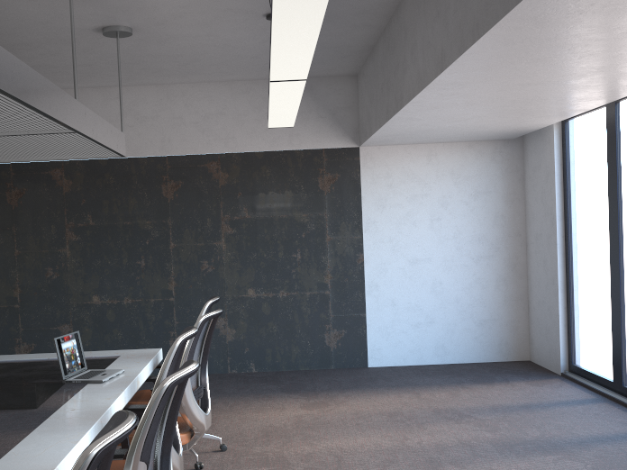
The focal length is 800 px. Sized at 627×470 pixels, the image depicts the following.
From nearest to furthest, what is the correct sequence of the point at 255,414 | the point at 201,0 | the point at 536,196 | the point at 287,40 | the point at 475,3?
the point at 287,40 < the point at 475,3 < the point at 201,0 < the point at 255,414 < the point at 536,196

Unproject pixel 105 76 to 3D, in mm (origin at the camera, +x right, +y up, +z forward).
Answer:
(-2224, 1694, 8490)

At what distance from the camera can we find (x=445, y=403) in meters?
7.23

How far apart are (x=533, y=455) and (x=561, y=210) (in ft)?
11.4

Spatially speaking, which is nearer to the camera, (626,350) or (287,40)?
(287,40)

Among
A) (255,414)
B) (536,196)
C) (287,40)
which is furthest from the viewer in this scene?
(536,196)

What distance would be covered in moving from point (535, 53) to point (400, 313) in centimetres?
507

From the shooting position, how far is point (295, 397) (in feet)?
25.3

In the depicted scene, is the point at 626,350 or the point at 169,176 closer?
the point at 626,350

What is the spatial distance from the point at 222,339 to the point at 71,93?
332cm

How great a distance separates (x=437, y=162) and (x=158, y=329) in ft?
12.3

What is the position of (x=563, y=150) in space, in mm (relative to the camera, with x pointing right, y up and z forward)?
(2526, 849, 8351)

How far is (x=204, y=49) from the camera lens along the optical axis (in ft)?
24.6

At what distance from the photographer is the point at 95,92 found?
9.05 m

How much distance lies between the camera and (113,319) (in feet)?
29.8

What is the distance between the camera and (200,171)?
9129mm

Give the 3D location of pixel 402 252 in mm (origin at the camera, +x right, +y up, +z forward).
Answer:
(1014, -205, 9279)

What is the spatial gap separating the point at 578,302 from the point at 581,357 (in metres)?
0.55

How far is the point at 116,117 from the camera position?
29.7 ft

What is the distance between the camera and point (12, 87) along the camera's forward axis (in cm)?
361

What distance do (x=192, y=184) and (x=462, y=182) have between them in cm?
309

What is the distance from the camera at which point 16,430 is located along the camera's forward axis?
11.7 feet

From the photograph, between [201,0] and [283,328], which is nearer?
[201,0]
